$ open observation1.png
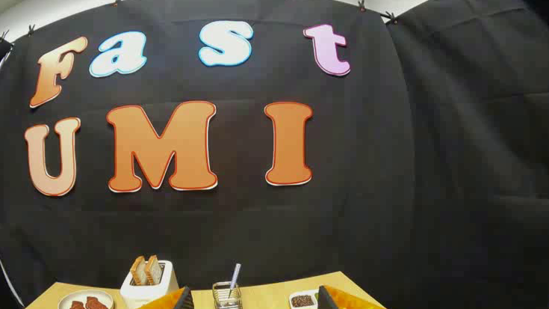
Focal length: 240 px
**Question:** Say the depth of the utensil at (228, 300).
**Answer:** about 51cm

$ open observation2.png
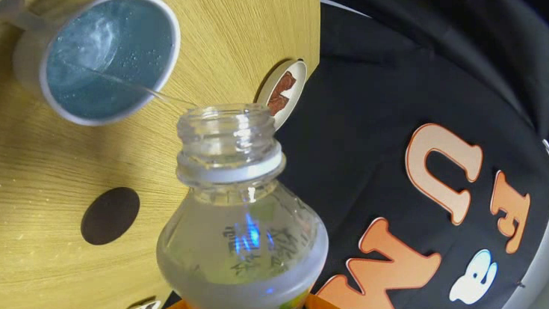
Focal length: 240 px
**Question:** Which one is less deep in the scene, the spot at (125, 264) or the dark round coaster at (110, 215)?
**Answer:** the dark round coaster at (110, 215)

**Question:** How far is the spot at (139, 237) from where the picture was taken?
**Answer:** about 39cm

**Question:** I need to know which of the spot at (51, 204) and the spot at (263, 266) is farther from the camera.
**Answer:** the spot at (51, 204)

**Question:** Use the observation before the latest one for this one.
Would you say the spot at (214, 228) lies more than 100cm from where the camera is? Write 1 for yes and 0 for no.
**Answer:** 0

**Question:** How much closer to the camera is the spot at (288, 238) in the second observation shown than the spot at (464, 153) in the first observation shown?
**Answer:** 59cm

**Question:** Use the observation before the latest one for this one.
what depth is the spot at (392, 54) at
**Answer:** about 89cm

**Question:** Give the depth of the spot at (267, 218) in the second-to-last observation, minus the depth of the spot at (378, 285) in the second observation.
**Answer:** 17cm

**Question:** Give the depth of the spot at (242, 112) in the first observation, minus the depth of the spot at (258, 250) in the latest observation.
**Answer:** 67cm

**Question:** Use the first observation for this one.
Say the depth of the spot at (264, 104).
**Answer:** about 76cm

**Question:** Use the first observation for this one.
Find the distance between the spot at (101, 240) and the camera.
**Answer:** about 62cm

